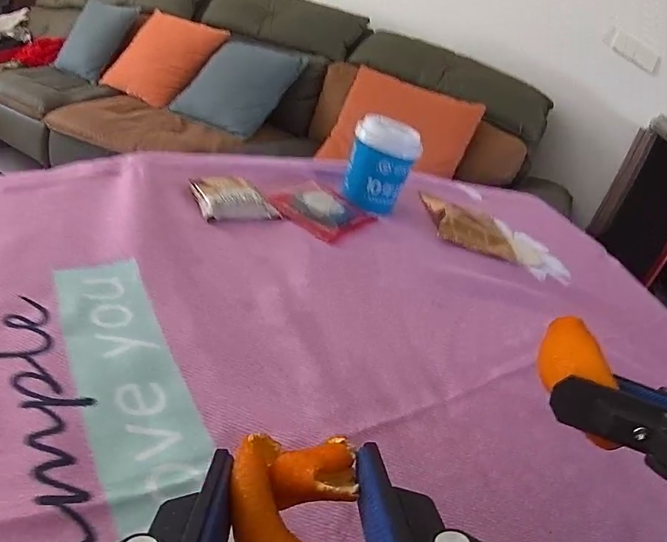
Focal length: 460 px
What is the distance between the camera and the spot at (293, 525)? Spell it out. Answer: six inches
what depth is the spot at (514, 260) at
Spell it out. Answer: sixteen inches
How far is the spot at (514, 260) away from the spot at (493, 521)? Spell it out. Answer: eleven inches
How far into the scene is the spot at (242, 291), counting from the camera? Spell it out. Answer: ten inches
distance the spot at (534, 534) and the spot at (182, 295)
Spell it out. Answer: eight inches
